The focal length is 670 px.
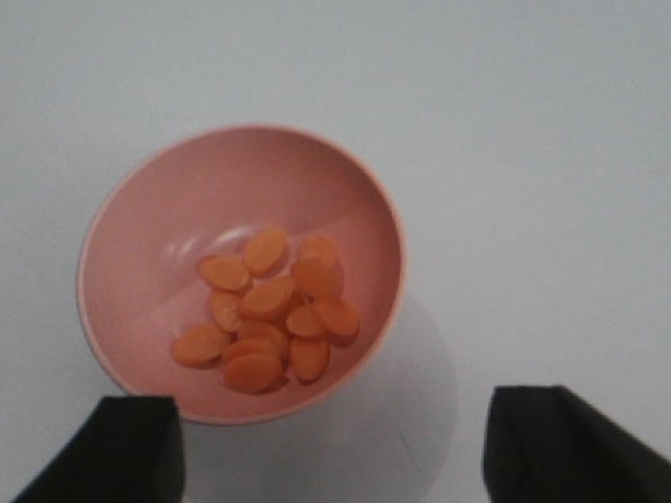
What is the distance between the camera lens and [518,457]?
0.11 metres

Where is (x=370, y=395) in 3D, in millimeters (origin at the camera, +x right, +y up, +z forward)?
(16, -65, 302)

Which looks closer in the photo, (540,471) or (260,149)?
(540,471)

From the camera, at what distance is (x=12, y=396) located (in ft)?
1.02

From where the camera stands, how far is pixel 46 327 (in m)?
0.32

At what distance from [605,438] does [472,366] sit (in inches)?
8.45

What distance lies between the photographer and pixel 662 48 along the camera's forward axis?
0.38 metres

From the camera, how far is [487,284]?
0.32 metres

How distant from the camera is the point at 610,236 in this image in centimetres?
33.0

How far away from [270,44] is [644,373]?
0.26 metres

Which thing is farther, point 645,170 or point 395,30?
point 395,30

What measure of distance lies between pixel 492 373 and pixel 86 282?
18.2 centimetres

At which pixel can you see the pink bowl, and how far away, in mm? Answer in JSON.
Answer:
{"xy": [161, 233], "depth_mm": 315}

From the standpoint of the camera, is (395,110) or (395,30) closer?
(395,110)

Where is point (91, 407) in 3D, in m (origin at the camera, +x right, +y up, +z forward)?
(-0.113, -0.072, 0.307)

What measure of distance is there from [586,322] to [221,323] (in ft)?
0.55

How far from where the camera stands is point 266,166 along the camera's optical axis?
326 mm

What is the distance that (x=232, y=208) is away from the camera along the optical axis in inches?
12.98
